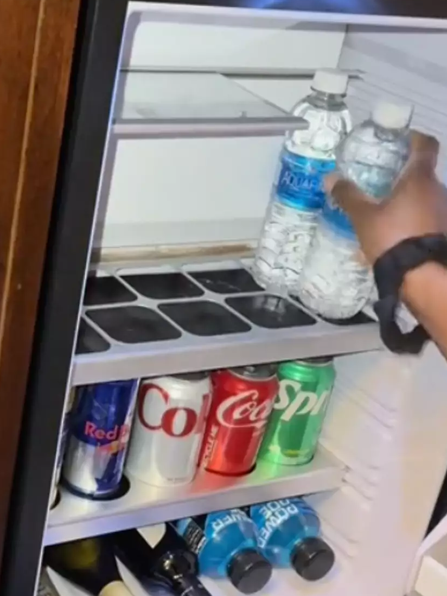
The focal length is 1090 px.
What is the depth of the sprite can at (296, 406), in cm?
128.3
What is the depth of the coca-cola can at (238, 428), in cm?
122.2
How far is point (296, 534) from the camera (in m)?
1.34
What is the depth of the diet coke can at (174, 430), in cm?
118.4
